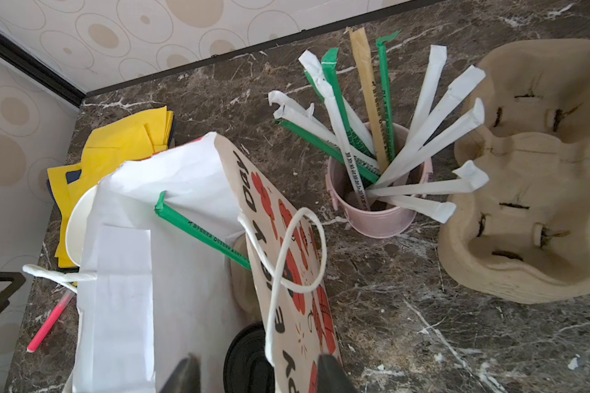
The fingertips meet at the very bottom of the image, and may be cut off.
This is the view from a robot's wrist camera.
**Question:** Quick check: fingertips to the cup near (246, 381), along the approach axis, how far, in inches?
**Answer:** 4.6 in.

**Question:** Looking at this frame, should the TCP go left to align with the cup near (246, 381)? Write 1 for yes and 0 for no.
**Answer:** 1

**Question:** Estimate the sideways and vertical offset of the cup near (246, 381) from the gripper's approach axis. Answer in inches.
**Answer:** 0.4 in to the left, then 6.8 in down.

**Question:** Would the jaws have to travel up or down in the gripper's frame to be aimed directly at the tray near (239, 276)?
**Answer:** Down.

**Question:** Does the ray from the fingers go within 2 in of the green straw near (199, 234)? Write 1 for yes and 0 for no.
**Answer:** 0

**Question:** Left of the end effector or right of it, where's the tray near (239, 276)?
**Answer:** Left.

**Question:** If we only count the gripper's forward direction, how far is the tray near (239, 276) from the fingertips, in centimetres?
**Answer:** 25.7 cm.

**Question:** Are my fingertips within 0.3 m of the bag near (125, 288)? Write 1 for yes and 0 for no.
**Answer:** 1

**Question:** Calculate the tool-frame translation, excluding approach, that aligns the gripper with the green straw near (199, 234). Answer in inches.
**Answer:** 2.3 in to the left, then 3.1 in down.

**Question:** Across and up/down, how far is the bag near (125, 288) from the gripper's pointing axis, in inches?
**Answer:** 4.0 in to the left, then 2.9 in down.

